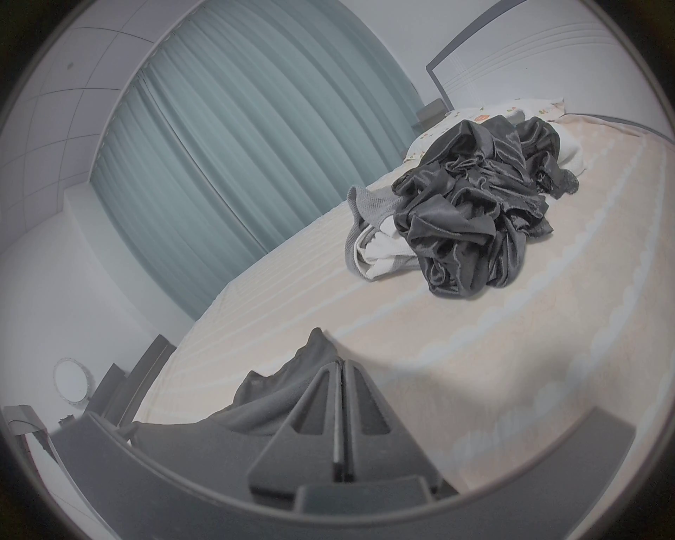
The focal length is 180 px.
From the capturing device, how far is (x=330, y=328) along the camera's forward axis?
0.773 ft

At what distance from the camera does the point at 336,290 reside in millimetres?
300

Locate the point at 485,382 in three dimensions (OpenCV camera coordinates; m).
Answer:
(0.102, 0.077, 0.091)

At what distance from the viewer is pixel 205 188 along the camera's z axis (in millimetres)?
1252

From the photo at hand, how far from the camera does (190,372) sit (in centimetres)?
41.0

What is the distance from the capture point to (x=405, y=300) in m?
0.200

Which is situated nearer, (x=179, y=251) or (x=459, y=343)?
(x=459, y=343)

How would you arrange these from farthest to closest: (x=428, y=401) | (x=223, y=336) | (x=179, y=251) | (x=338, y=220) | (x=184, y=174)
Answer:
(x=179, y=251) → (x=184, y=174) → (x=338, y=220) → (x=223, y=336) → (x=428, y=401)

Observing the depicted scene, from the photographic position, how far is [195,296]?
179.4 centimetres

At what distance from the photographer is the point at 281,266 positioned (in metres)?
0.653

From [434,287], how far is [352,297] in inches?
4.79

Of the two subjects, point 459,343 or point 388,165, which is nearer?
point 459,343

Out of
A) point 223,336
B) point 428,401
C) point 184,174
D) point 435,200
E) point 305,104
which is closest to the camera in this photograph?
point 428,401

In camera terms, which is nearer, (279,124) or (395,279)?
(395,279)

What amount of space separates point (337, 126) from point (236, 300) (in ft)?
4.224

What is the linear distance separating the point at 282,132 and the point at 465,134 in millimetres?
1369

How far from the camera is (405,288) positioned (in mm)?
213

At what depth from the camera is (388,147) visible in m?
1.170

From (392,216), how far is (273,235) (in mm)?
1415

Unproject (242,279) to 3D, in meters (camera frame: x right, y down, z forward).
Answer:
(-0.558, 0.054, 0.996)

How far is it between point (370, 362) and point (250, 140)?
1580 mm

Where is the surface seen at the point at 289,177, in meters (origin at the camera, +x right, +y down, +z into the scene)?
(-0.360, -0.698, 1.257)

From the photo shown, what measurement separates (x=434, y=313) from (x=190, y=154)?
1.908 metres
